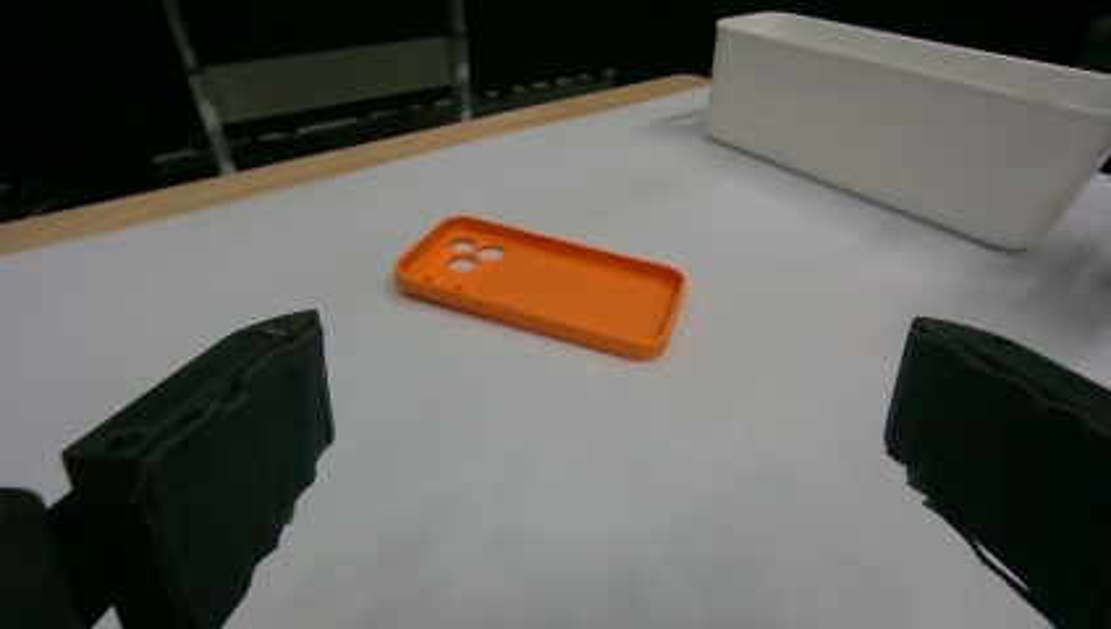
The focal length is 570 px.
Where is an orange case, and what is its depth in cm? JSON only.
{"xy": [596, 297], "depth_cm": 31.8}
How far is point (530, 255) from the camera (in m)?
0.35
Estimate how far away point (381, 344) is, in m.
0.28
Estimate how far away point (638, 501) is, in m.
0.22
